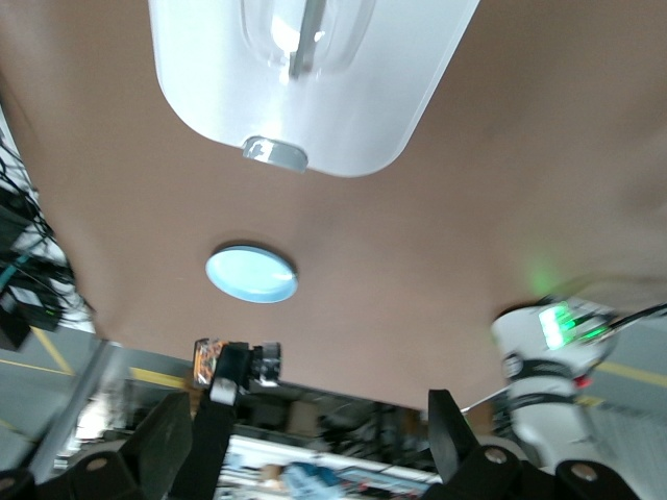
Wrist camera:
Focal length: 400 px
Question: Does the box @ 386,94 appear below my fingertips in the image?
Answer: No.

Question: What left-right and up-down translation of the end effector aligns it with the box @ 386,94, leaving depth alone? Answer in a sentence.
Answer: Getting the TCP in line with the box @ 386,94 takes 2.3 in right and 6.9 in up.

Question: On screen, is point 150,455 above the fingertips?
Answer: No.

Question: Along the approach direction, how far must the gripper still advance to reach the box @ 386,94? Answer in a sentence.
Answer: The forward offset of the box @ 386,94 from the gripper's fingertips along the gripper's pointing direction is 8.5 in.

